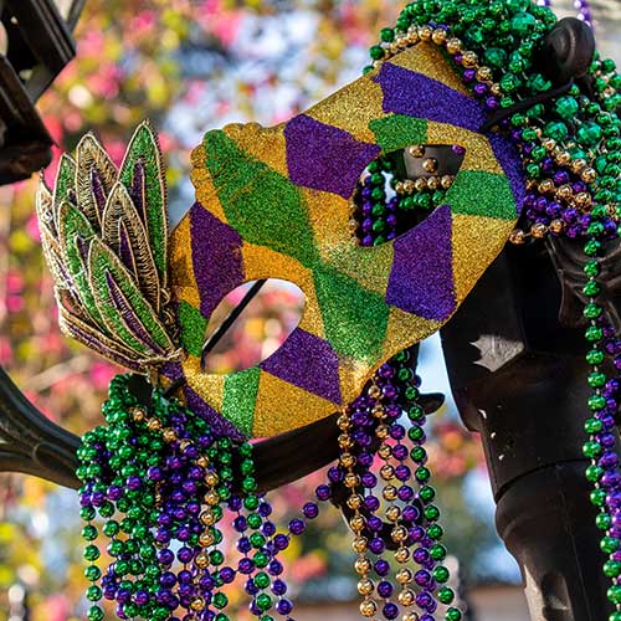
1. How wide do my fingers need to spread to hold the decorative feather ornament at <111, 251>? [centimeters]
About 6.1 centimeters
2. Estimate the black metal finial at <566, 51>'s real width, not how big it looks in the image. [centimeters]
About 3.5 centimeters
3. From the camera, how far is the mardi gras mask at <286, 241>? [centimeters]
About 102.6 centimeters
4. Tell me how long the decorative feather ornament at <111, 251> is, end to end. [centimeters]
About 11.9 centimeters
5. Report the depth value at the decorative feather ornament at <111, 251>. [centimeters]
About 102.0 centimeters
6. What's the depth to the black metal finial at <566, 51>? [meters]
About 1.041 meters
